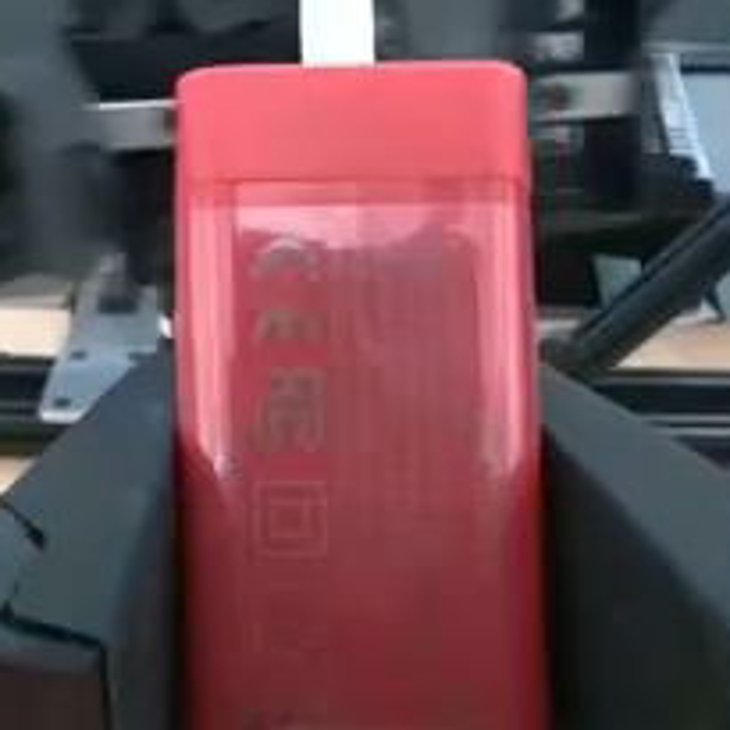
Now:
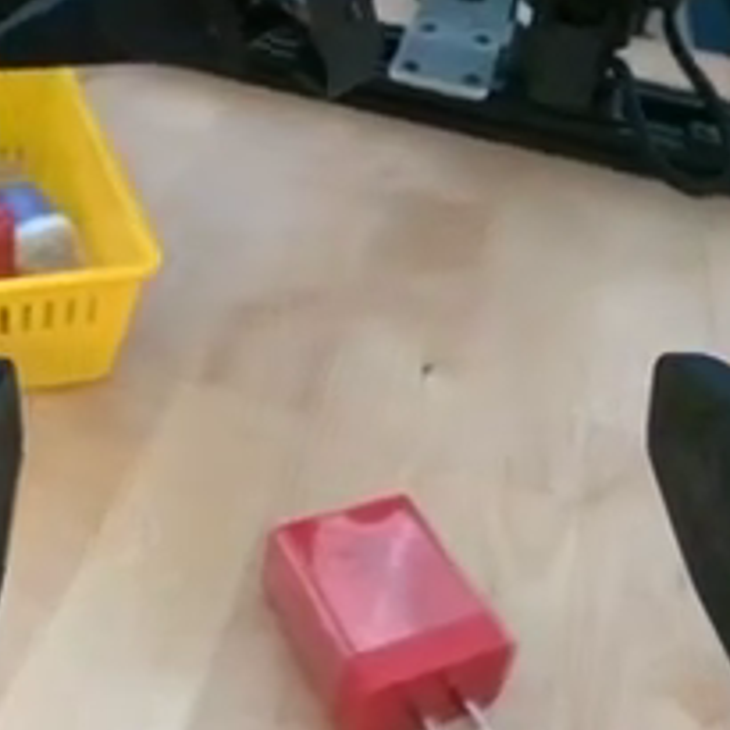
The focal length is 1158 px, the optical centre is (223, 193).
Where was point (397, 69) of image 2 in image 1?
[47, 408]
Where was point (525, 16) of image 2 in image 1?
[165, 327]
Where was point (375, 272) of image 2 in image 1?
hidden
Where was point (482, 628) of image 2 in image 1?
out of view
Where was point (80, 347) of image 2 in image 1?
out of view
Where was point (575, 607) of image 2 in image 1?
out of view
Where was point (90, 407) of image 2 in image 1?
out of view
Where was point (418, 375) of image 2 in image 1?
out of view
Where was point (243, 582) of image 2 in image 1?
out of view
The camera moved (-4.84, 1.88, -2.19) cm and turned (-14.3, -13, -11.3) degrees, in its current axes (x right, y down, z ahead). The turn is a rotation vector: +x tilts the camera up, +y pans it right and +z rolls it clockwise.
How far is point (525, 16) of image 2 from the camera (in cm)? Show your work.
Same point in image 1: (165, 327)
Lens distortion: small
Corrected for the turn = (165, 327) rotated by (14.3, 13, 11.3) degrees = (433, 49)
Disparity in x = 433 − 525 = -92 px
Pixels from centre = 433 − 223 = 210 px
Depth = (focal length × move right − pixels from centre × move ahead) ÷ disparity = (1158 × (-4.84) − 210 × (-2.19)) ÷ (-92) = (-5604.72 − (-459.9)) ÷ (-92) = -5144.82 ÷ (-92) = 55.9 cm
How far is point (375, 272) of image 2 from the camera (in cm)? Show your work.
Same point in image 1: hidden, so can't triangulate
Estimated depth ≈ 47.1 cm
